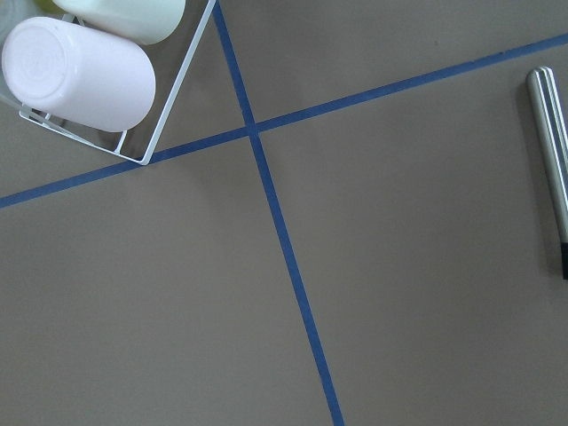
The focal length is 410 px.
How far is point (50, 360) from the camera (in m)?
0.398
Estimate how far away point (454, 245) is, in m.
0.405
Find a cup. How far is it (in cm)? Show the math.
Position in the image: (90, 77)
Endpoints: (65, 118), (91, 29)
Size in pixels = sqrt((91 - 65)^2 + (118 - 29)^2) = 93 px
Real size: about 6.2 cm
Depth = focal length * real size / size in pixels = 410 * 6.2 / 93 = 27.3 cm
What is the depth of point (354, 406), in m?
0.395
